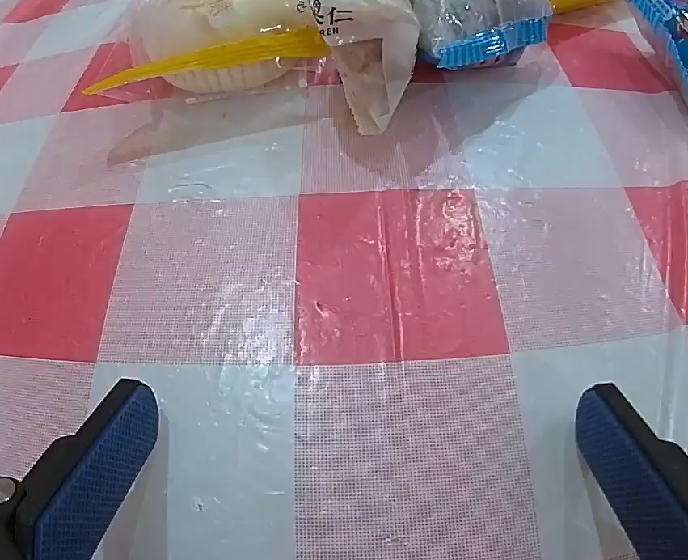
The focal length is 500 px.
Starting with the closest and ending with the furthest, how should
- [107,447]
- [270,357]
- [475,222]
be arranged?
[107,447]
[270,357]
[475,222]

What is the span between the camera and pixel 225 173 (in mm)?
160

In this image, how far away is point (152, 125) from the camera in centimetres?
17.5

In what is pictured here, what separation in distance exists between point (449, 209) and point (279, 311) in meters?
0.060

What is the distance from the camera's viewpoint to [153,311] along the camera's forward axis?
0.133 m

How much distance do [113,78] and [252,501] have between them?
13.8cm

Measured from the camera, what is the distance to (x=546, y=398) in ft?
0.378

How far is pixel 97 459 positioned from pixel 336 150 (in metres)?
0.121

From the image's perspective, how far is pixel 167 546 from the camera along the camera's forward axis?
99mm

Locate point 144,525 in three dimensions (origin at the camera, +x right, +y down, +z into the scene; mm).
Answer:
(-48, 59, 102)

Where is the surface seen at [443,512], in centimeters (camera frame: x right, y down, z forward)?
(2.2, 5.3, 10.3)

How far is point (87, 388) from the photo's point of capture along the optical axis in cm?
12.1

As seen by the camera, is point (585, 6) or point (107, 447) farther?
point (585, 6)

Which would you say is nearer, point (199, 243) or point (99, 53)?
point (199, 243)

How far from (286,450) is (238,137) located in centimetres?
10.9

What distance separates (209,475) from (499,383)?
0.074 metres

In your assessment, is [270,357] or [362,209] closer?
[270,357]

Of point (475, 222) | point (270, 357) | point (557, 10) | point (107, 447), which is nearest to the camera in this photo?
point (107, 447)

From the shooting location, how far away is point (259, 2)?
0.154 m

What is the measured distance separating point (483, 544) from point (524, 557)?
10 millimetres

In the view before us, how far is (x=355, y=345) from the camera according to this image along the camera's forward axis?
0.413ft

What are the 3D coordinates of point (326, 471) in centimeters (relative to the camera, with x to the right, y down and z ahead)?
(-0.4, 4.4, 10.9)

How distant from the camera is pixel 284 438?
0.114 metres
